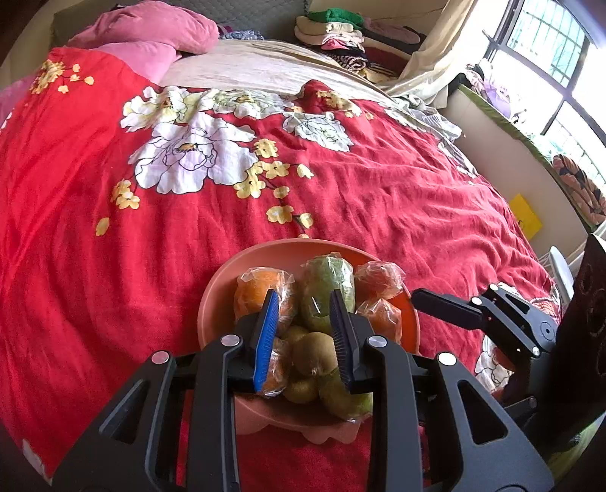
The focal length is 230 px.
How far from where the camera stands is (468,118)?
1.22 m

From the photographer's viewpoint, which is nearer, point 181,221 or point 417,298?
point 417,298

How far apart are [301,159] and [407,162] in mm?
199

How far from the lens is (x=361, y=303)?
0.16m

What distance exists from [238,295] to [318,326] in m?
0.05

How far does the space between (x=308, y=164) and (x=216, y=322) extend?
0.18 m

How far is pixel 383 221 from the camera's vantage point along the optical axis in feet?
0.75

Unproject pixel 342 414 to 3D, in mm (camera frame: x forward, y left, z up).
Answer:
(103, -23, -96)

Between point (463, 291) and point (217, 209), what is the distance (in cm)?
24.8

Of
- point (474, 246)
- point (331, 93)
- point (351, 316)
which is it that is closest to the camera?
point (351, 316)

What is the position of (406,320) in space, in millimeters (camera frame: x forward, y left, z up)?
(159, -80, -60)

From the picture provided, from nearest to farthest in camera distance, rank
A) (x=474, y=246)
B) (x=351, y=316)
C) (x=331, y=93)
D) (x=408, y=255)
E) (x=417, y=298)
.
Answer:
(x=351, y=316)
(x=417, y=298)
(x=408, y=255)
(x=474, y=246)
(x=331, y=93)

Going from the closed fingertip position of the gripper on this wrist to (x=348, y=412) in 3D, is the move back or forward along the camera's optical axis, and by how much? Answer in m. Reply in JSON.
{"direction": "back", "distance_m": 0.028}

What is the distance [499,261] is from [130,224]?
17.79 inches

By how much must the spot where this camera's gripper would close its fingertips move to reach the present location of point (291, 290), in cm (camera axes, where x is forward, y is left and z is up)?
(1.6, 0.7, 0.4)

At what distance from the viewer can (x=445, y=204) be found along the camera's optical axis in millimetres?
280

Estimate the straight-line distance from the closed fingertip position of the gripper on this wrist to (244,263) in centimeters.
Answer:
5.0

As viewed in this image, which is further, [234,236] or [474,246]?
[474,246]

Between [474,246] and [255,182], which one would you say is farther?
[474,246]

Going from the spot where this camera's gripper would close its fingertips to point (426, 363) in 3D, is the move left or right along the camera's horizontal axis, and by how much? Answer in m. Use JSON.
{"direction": "right", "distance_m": 0.047}

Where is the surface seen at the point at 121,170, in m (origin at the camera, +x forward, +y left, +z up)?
(0.179, 0.187, 0.074)

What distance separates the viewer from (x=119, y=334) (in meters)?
0.10

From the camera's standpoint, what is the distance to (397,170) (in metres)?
0.28

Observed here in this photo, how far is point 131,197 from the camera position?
0.16 meters

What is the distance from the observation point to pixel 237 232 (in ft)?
0.59

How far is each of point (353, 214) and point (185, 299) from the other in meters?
0.17

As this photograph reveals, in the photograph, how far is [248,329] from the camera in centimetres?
9.0
